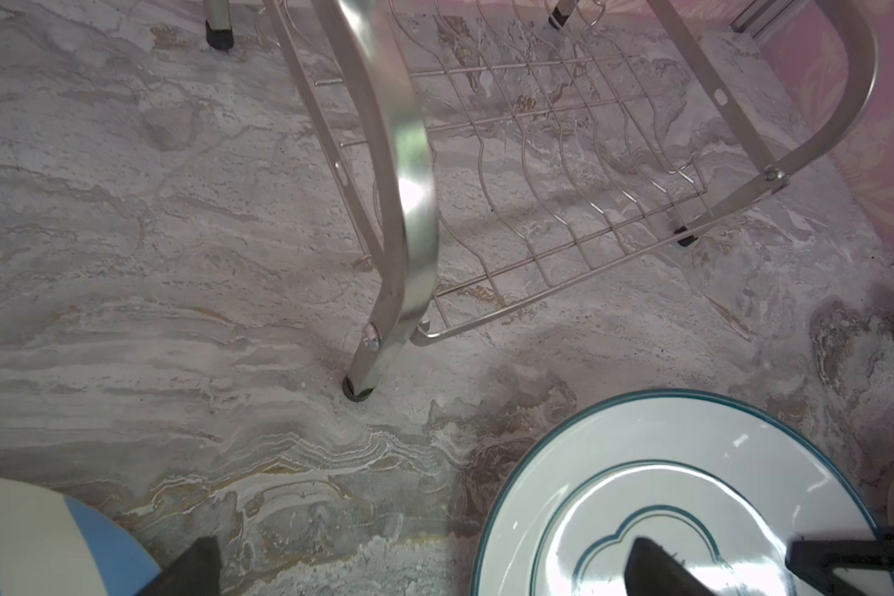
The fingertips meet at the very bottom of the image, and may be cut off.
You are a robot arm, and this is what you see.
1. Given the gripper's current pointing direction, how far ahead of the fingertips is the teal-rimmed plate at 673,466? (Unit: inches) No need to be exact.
Estimated 4 in.
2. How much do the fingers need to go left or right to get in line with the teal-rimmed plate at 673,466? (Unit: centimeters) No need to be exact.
13 cm right or so.
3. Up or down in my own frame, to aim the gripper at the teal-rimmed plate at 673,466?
Move the gripper down.
